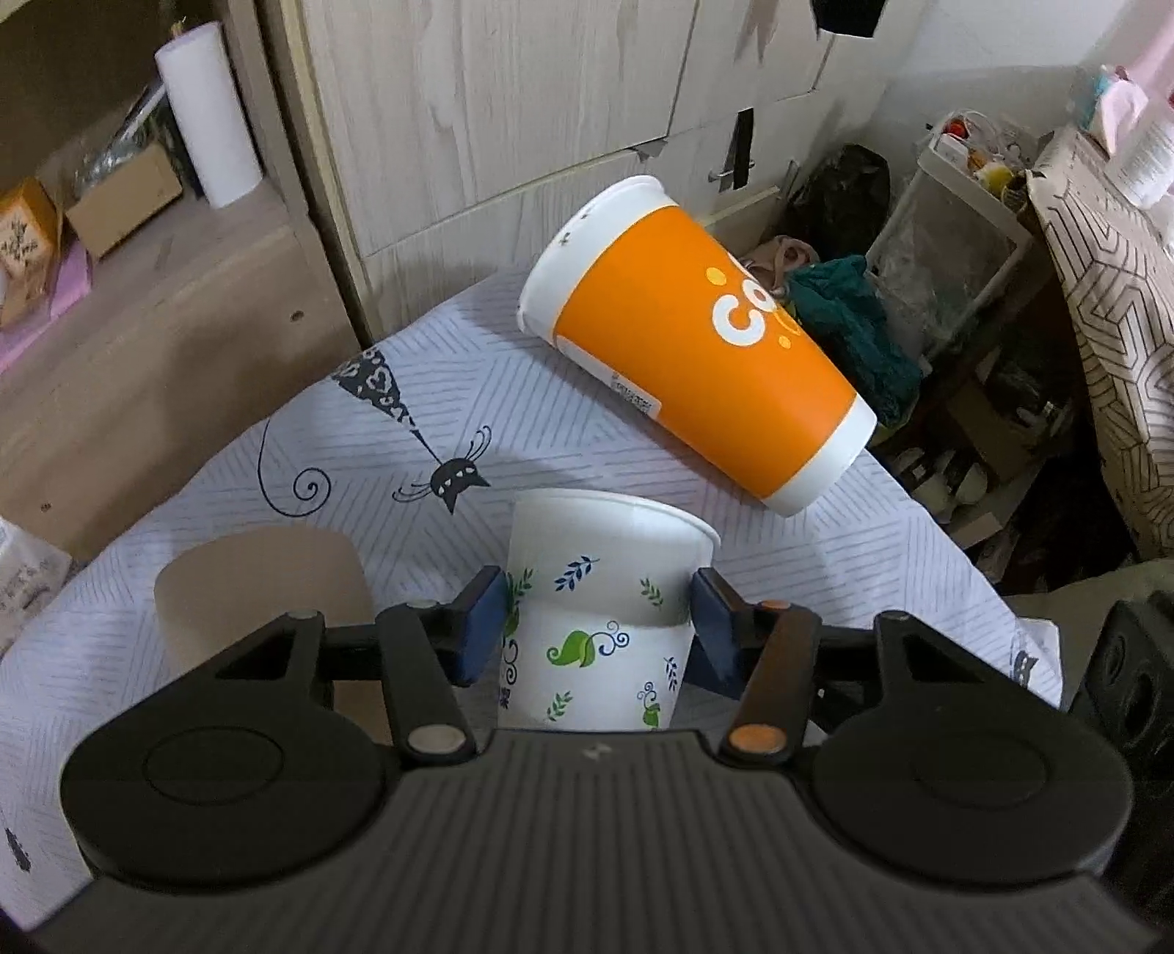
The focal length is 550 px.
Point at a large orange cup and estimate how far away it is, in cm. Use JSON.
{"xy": [633, 289], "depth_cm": 18.9}
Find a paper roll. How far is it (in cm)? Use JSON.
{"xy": [218, 114], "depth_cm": 31.2}
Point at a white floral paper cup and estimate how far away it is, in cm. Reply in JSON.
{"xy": [596, 637], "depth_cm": 13.7}
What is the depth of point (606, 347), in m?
0.200
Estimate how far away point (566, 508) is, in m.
0.144
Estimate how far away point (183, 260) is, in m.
0.359
